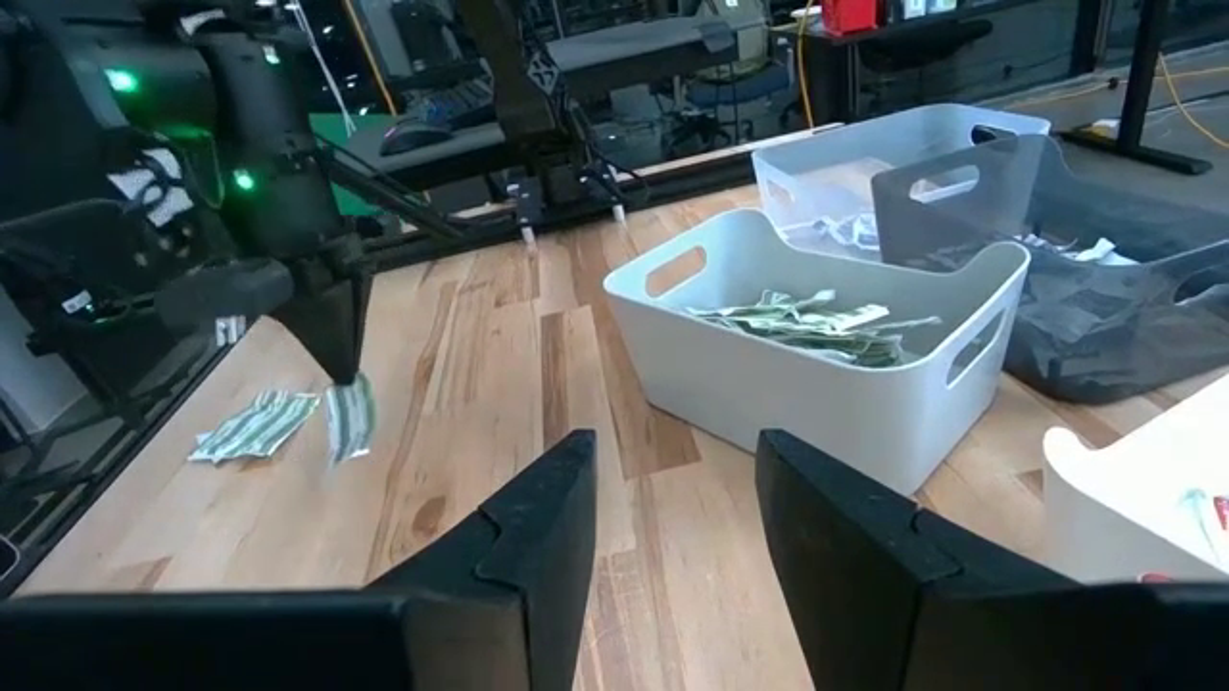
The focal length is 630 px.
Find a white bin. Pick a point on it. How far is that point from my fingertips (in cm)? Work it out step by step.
Where the fingertips would meet: at (685, 453), depth ≈ 10.9 cm
White bin: at (890, 415), depth ≈ 26.1 cm
Forward = object depth - fingertip depth = 26.1 - 10.9 = 15.2 cm
Right of the fingertips ≈ 10.1 cm
Down from the fingertips ≈ 1.0 cm
Total distance = sqrt(forward^2 + right^2 + down^2) = sqrt(15.2^2 + 10.1^2 + 1.0^2) = 18.3 cm
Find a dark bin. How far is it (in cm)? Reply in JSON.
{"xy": [1120, 333], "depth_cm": 31.3}
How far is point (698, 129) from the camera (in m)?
3.421
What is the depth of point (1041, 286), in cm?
33.9
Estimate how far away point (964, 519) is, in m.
0.277
